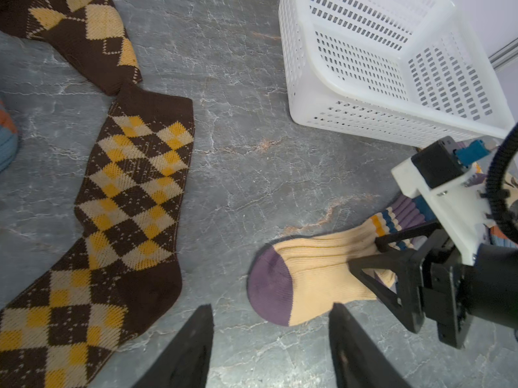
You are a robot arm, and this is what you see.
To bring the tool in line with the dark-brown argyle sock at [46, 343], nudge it left.
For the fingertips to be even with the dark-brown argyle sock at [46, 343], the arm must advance 3 cm.
